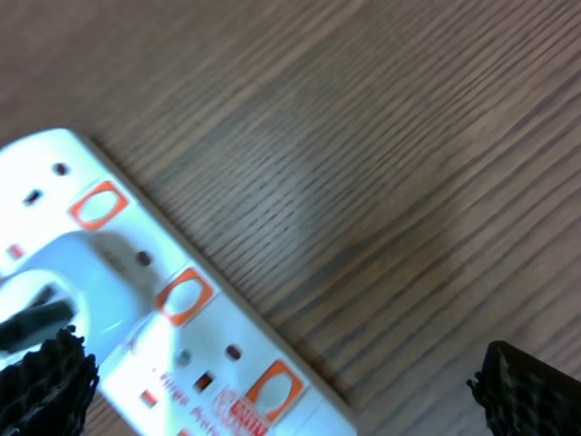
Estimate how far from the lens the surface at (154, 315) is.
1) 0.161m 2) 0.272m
1

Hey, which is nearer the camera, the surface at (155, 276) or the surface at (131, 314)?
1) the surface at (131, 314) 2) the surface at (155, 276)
1

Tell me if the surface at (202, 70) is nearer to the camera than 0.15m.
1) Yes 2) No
2

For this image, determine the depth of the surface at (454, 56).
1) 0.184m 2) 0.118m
1

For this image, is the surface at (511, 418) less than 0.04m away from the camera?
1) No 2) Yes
1

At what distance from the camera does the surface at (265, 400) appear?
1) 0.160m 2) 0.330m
1

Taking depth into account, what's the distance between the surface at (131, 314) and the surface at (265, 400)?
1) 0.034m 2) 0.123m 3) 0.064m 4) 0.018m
3

